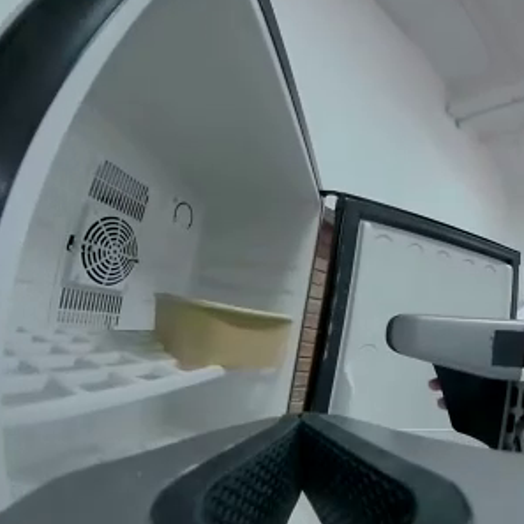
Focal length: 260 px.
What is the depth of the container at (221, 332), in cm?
19.9
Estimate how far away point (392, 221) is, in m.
0.42
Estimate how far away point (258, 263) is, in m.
0.42
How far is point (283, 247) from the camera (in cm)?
41.9
